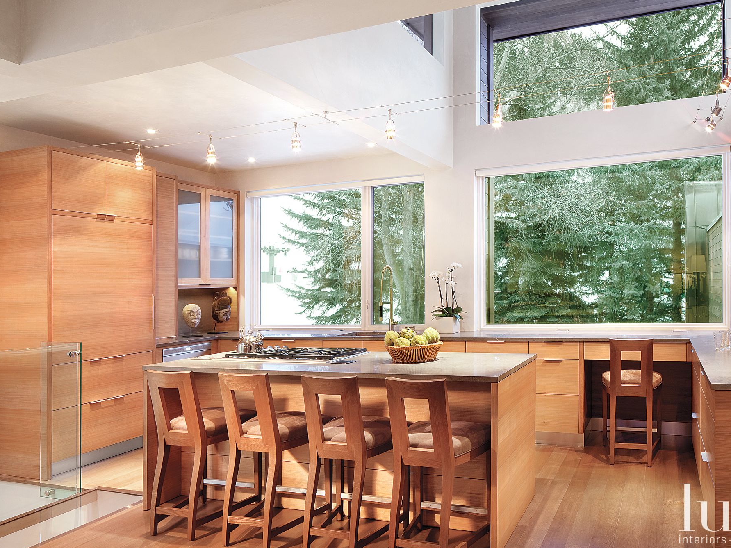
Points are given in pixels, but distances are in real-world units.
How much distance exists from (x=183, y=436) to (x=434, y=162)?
3.30 meters

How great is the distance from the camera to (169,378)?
10.7 ft

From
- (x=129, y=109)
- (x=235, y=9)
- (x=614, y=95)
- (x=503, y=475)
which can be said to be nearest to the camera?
(x=235, y=9)

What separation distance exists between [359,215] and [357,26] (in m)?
4.07

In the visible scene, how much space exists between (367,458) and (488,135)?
3590mm

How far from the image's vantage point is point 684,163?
508 cm

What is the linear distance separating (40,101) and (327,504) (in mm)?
3240

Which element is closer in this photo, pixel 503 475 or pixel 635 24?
pixel 503 475

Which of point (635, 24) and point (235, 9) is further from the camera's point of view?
point (635, 24)

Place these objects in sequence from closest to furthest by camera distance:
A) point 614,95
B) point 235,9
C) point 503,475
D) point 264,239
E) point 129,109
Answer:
point 235,9 → point 503,475 → point 129,109 → point 614,95 → point 264,239

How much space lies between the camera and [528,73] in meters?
5.82

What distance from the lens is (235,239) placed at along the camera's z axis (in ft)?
22.8

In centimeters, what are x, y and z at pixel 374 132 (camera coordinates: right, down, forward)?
(7, -100, 441)

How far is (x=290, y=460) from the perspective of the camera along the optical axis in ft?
11.8

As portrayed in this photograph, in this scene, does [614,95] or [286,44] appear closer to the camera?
[286,44]

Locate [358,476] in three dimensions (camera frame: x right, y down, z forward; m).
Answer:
(-0.03, 0.94, 2.93)

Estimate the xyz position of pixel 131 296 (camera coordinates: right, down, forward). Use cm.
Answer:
(-191, 18, 525)

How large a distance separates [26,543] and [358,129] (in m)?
3.08

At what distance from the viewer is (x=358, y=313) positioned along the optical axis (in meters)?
6.56

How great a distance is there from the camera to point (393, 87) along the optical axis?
4491 millimetres

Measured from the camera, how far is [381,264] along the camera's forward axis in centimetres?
644

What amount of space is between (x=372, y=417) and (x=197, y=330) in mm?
3769

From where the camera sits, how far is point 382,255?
253 inches
